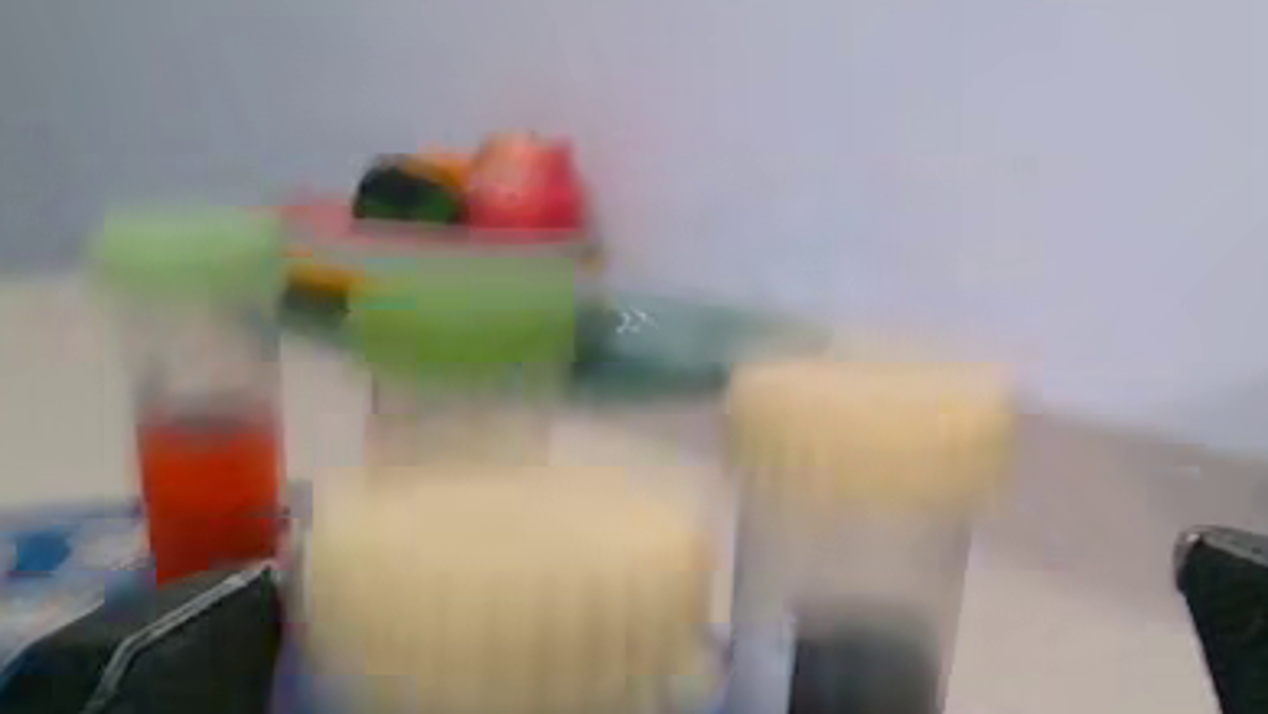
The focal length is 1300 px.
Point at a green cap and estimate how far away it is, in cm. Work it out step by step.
Position in the image: (151, 255)
Opposite edges: (89, 255), (281, 255)
Size in the image = 281 - 89 = 192 px
Actual size ≈ 3.4 cm
Depth = focal length × actual size / size in the image = 1300 × 3.4 / 192 = 23.0 cm
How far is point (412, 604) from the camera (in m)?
0.10
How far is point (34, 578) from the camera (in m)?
0.28
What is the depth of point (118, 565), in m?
0.28
